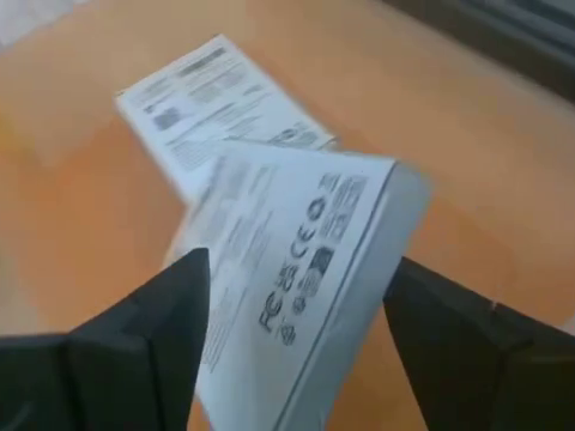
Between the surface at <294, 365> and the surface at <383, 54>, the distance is 22 cm.
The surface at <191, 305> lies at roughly 8 cm from the camera.
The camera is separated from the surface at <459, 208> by 20 cm.
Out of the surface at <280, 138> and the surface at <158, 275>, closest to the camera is the surface at <158, 275>.
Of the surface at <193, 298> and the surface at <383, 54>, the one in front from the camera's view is the surface at <193, 298>.
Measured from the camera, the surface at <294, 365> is 9 cm away.
